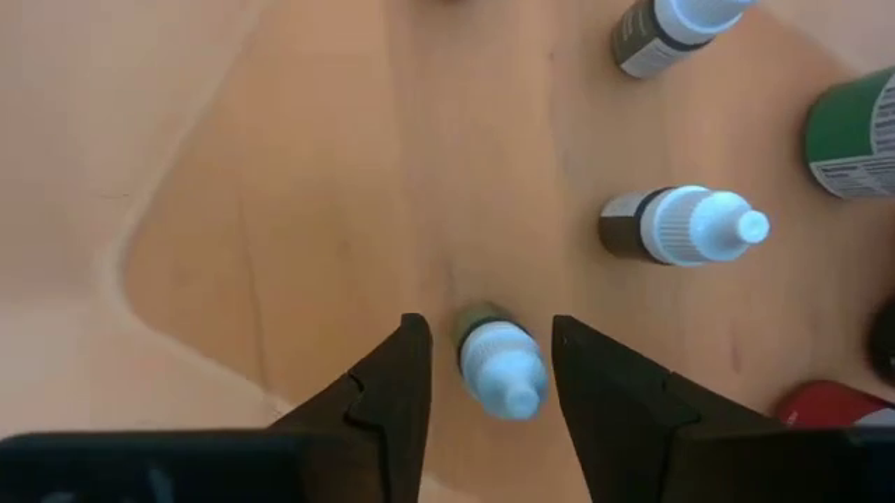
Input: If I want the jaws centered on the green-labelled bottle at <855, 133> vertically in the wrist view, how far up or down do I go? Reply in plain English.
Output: Roughly 4.4 cm up.
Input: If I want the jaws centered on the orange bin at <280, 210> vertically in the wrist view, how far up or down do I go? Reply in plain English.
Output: Roughly 2.4 cm up.
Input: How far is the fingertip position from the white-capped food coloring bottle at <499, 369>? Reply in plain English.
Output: Around 1.8 cm, I'd say.
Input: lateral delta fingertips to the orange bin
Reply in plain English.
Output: Maybe 5.6 cm to the left.
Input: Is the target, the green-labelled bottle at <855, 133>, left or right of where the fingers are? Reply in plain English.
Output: Right, as far as I can tell.
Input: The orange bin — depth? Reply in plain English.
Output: The orange bin sits about 12.2 cm away.
